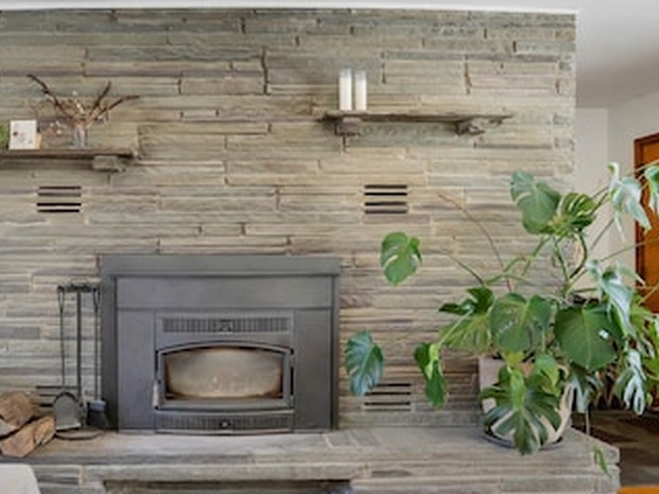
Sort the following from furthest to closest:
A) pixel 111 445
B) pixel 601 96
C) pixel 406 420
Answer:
pixel 601 96 → pixel 406 420 → pixel 111 445

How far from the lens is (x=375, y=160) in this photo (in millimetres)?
3037

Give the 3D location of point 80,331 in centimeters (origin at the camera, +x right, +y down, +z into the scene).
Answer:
(-123, 42, 262)

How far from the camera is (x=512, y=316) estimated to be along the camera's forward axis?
7.90ft

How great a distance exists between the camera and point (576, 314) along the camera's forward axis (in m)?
2.45

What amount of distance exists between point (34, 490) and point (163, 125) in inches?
71.7

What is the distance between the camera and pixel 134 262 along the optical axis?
2680 millimetres

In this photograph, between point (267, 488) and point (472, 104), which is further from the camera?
point (472, 104)

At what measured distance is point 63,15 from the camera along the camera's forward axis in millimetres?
2717

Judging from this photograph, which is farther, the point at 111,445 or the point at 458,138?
the point at 458,138

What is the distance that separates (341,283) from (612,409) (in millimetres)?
2739

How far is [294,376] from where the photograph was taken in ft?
9.16

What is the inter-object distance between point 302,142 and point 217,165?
0.45 metres

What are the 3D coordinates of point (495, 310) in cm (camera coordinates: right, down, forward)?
(63, 26, 244)

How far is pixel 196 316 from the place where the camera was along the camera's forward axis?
2718 millimetres

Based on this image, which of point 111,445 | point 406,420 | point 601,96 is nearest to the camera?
point 111,445

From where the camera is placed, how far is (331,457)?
2.52m

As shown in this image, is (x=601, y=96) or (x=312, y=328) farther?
(x=601, y=96)

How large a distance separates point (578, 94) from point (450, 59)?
191cm

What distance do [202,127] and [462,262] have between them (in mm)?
1495

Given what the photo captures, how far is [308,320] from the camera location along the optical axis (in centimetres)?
283

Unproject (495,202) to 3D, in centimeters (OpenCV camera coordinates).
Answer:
(81, -22, 317)

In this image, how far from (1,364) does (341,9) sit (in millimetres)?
2491
